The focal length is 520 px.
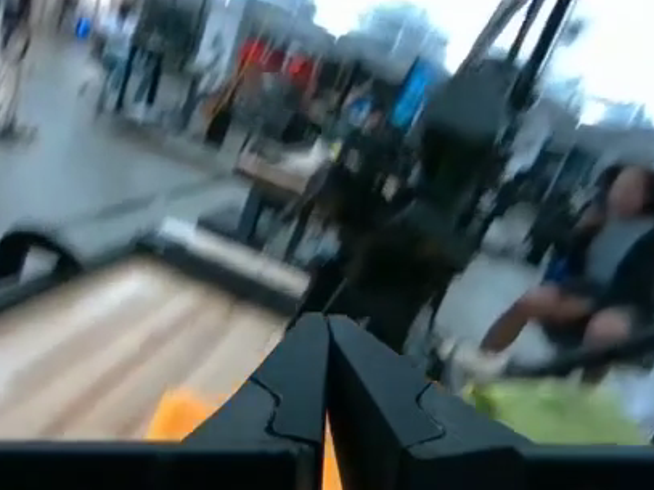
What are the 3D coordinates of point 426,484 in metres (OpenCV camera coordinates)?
(0.010, 0.024, 0.053)

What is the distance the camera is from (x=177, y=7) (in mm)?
4730

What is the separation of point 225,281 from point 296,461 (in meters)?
0.694

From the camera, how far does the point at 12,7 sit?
11.924 ft

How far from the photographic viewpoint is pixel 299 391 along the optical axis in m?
0.070

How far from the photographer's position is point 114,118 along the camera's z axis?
204.58 inches

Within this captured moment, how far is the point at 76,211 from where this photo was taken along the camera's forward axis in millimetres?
2999

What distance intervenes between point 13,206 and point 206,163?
2.292m

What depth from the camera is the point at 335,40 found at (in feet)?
15.277

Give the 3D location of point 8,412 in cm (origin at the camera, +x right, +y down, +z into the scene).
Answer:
(-24.0, 12.6, 37.1)

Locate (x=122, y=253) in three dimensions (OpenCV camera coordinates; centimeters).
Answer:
(-27.3, 1.1, 67.6)

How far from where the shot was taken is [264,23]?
15.396 ft

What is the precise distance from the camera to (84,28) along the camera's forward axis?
190.99 inches

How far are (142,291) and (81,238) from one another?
2362 millimetres

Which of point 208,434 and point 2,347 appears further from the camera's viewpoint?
point 2,347

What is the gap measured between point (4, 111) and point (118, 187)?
106.9cm

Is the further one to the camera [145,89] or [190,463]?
[145,89]

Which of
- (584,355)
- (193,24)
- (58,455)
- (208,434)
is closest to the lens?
(58,455)

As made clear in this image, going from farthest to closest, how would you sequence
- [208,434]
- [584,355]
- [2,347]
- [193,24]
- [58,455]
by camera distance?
[193,24]
[584,355]
[2,347]
[208,434]
[58,455]

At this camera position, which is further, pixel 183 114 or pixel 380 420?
pixel 183 114

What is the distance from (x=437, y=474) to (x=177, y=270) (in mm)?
698

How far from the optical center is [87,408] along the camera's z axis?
1.334 ft

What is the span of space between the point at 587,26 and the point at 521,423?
180.76 inches
